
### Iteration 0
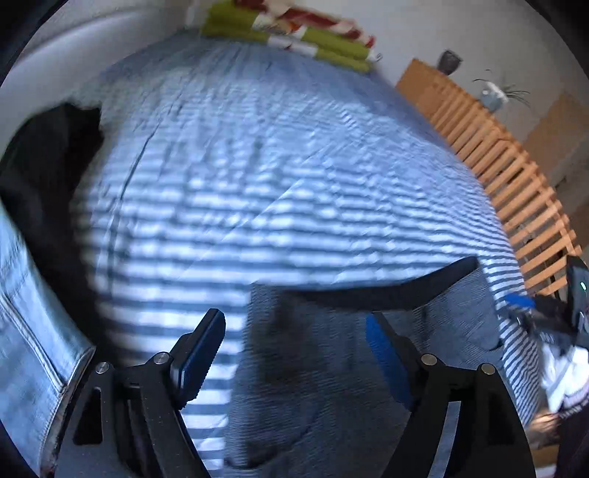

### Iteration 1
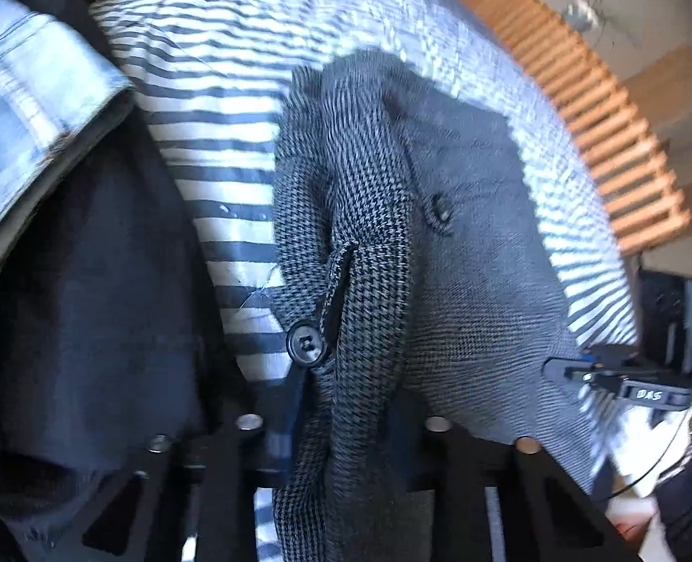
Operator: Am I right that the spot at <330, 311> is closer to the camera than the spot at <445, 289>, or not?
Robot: Yes.
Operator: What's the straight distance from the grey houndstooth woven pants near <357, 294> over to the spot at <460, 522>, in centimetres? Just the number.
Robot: 7.1
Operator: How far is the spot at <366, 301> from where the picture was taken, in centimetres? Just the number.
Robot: 9.5
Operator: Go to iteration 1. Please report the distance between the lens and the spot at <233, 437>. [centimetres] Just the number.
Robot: 6.6
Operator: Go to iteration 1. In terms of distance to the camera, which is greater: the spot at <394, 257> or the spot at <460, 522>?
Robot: spot at <394, 257>
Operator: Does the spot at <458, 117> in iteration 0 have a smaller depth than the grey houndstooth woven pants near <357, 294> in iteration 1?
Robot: No.
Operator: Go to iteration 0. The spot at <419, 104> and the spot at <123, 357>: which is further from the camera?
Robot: spot at <419, 104>
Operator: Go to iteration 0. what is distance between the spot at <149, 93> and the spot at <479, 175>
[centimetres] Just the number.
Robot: 117.9
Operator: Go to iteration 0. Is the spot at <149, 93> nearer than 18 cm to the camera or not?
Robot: No.
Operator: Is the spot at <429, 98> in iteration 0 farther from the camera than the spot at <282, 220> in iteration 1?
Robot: Yes.
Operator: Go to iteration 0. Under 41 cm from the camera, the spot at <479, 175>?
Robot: No.
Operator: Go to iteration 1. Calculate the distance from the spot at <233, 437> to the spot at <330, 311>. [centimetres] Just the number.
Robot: 4.9
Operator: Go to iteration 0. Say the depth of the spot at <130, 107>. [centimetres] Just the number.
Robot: 32.8
